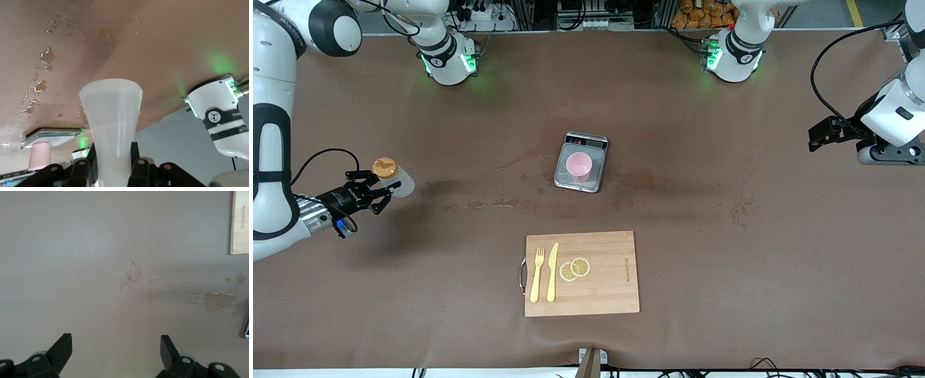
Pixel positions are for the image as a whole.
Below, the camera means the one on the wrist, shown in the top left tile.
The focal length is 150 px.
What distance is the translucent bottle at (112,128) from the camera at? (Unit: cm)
roughly 14.1 cm
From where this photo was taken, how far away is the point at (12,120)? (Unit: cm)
roughly 42.2 cm
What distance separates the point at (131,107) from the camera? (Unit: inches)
roughly 5.8 in
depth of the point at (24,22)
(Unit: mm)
roughly 186 mm
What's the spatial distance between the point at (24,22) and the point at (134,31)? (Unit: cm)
roughly 15.2 cm
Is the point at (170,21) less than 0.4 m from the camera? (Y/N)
Y
